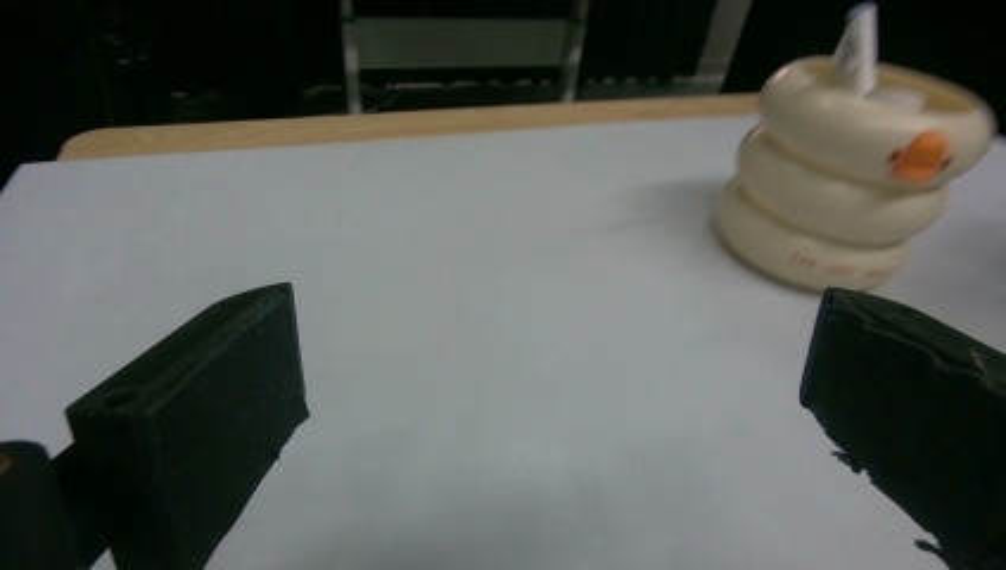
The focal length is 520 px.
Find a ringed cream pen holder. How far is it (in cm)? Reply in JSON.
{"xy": [850, 160], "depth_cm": 23.2}
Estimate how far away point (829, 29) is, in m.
1.15
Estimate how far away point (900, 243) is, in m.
0.27
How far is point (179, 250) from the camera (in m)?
0.26
